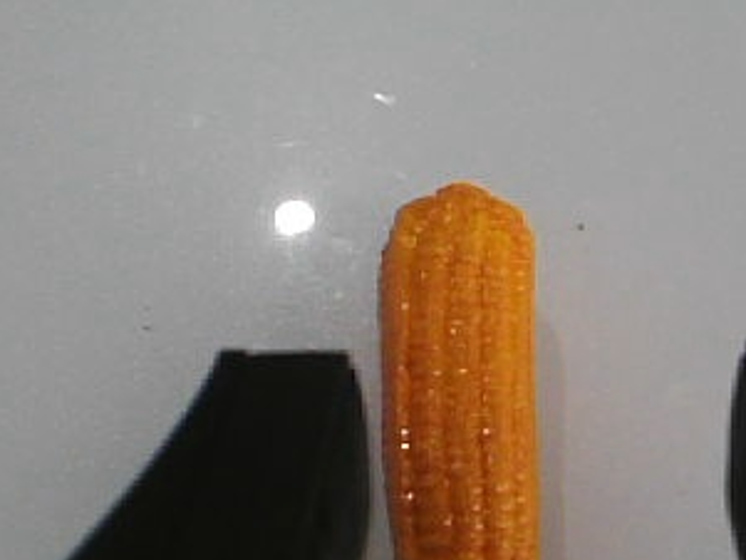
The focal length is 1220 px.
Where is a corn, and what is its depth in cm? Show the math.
Location: (462, 249)
Opposite edges: (384, 440), (533, 437)
Apparent size = √((533 - 384)² + (440 - 437)²) = 149 px
True size ≈ 3.9 cm
Distance = focal length · true size / apparent size = 1220 · 3.9 / 149 = 31.9 cm
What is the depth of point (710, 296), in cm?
38.8
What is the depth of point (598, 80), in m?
0.439
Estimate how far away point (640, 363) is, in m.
0.375
